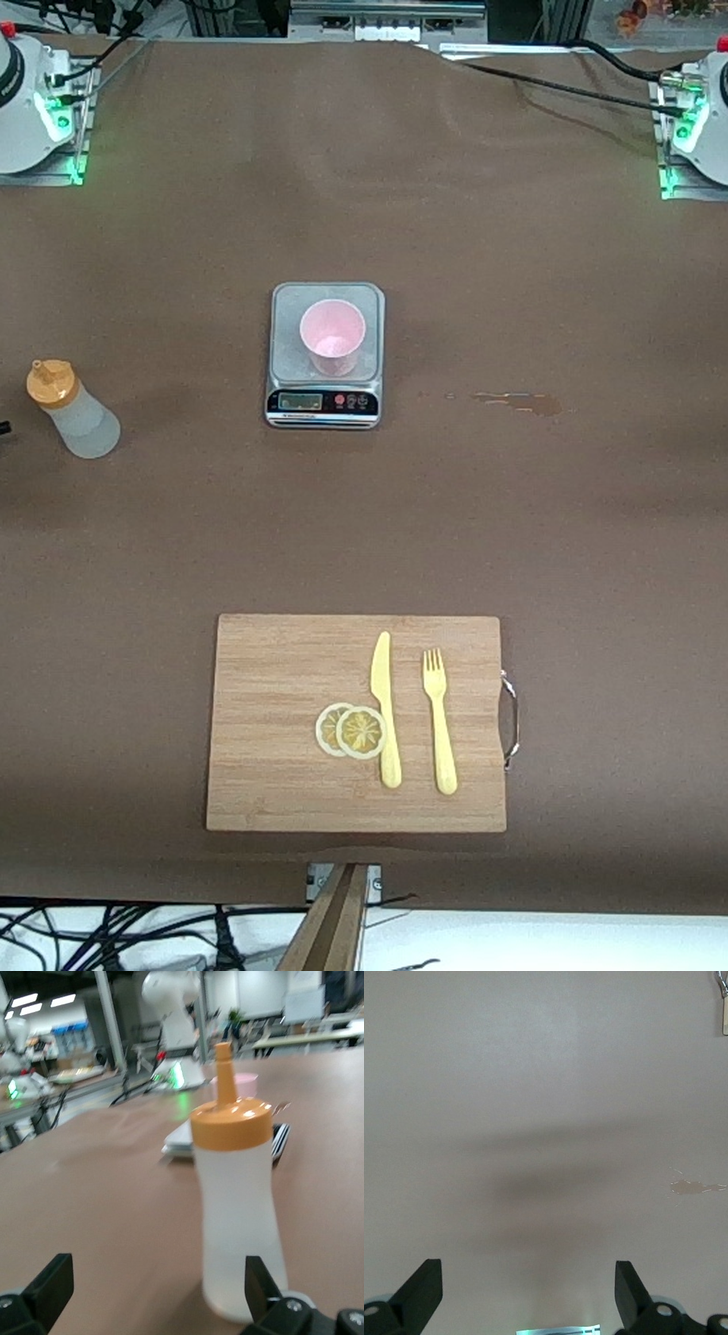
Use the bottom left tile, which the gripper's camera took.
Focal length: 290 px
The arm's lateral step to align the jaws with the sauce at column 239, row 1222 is five centimetres to the right.
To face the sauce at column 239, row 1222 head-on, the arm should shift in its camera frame up.
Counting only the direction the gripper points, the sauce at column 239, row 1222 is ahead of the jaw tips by three centimetres.
